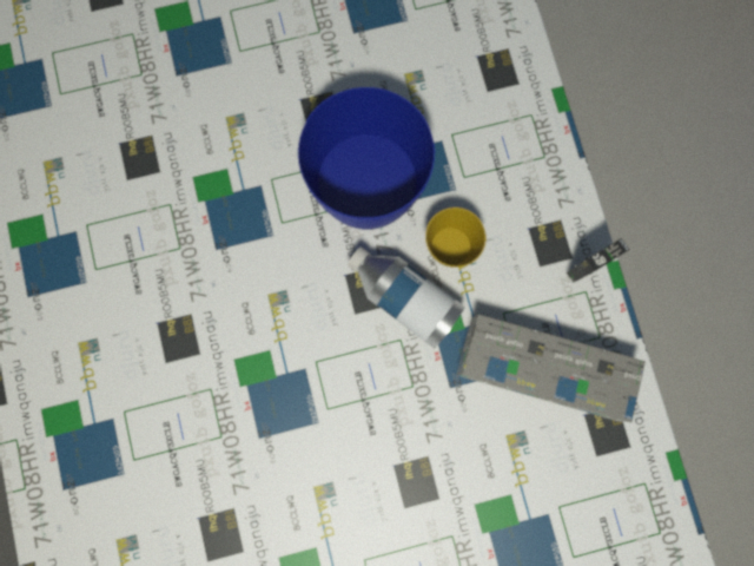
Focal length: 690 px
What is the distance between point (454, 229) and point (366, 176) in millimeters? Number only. 134
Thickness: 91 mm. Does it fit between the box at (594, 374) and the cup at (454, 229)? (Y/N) N
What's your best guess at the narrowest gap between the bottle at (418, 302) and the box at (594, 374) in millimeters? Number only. 16
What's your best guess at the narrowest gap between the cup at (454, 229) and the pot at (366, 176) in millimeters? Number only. 28
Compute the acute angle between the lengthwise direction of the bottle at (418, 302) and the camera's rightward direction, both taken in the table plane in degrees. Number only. 37
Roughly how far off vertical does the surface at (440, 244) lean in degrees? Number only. 89
